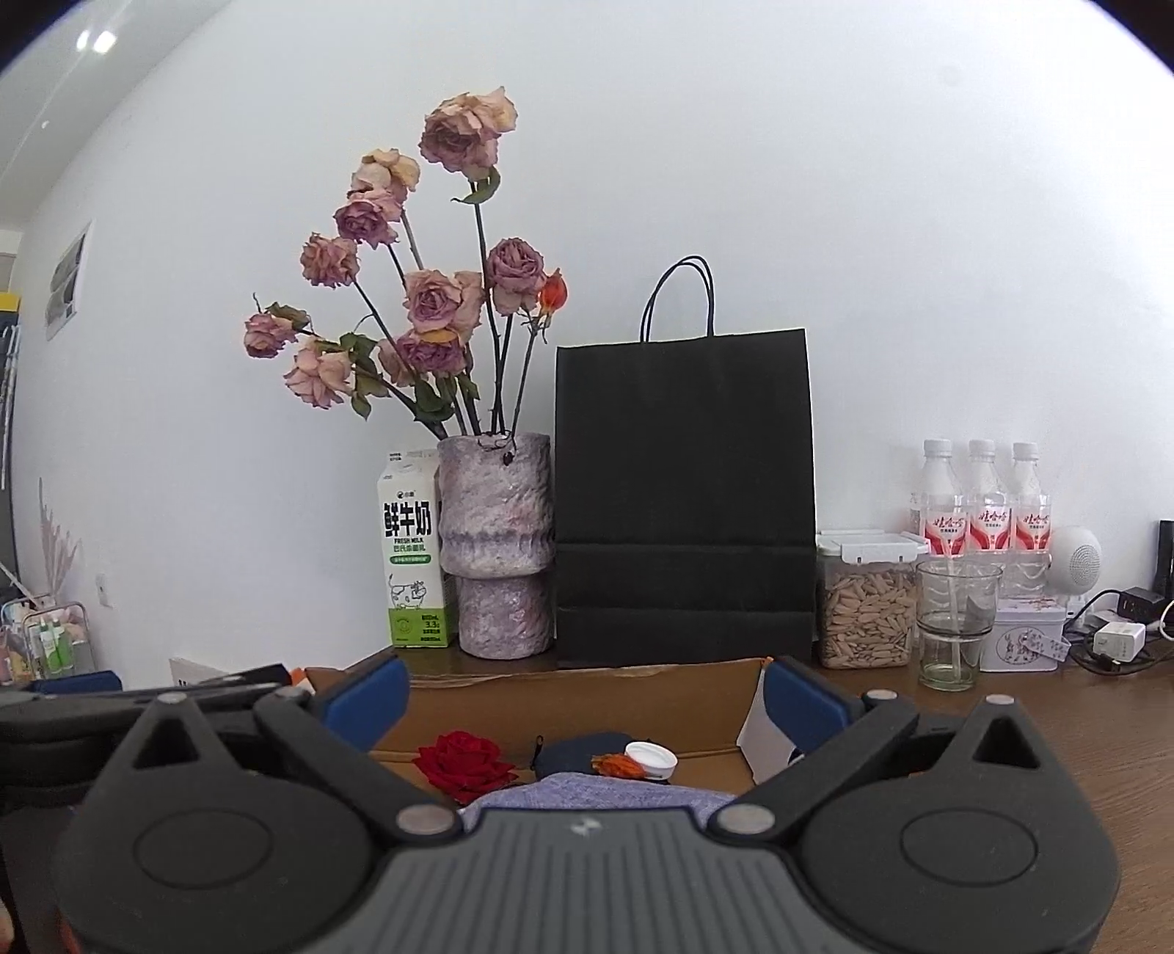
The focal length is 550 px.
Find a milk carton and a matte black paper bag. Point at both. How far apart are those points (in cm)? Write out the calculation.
Milk carton: at (422, 594), depth ≈ 61.5 cm
Matte black paper bag: at (682, 445), depth ≈ 50.7 cm
Offset across the image ≈ 32.2 cm
Depth offset = 61.5 − 50.7 = 10.8 cm
Total distance = √(offset across the image² + depth offset²) = √(32.2² + 10.8²) = 34.0 cm
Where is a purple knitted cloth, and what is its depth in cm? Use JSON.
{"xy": [564, 789], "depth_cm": 23.2}
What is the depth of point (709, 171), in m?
0.55
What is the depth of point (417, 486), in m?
0.61
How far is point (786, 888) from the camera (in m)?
0.04
